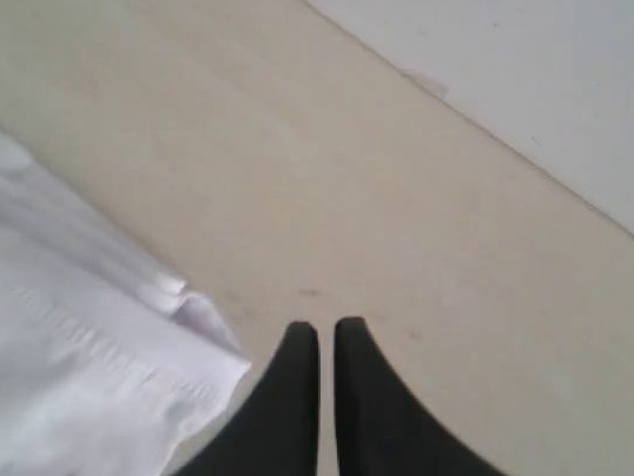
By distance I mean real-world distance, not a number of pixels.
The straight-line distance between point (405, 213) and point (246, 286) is 0.080 m.
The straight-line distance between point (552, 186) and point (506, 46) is 0.084 m.
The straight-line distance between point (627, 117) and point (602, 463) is 0.146 m.
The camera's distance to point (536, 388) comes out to 0.254 m.
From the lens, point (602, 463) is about 0.253 m away.
